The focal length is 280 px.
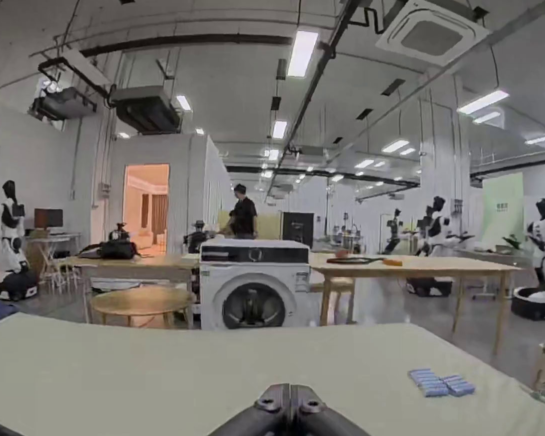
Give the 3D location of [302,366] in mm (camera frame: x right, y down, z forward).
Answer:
(77, 391, 677)

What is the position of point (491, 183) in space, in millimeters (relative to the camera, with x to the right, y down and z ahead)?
(4059, -807, 4293)

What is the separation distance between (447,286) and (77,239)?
276.86 inches

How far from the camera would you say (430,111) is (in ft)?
20.014

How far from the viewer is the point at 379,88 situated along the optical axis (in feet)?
24.628

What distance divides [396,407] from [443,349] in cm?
41.5

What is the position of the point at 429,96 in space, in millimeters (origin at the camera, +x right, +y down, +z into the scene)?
(3838, -3199, 6104)

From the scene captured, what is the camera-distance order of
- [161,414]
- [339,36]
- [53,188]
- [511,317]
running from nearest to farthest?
[161,414] → [511,317] → [339,36] → [53,188]

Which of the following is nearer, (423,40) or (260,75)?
(423,40)

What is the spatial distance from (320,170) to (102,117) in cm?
594.0

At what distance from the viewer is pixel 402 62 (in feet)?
19.598

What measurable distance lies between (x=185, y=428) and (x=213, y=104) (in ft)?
30.386

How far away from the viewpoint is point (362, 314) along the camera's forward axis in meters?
3.150

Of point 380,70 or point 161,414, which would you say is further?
point 380,70

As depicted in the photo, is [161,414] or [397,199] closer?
[161,414]

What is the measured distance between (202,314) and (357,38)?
248.57 inches

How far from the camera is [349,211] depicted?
26.464 ft

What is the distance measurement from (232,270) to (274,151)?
7.855 meters

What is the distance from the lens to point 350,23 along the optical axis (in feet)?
10.184

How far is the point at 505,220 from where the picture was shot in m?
3.768

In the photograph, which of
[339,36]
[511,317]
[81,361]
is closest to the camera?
[81,361]

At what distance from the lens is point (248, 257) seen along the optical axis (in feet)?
4.815

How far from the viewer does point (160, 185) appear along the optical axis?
21.483 feet
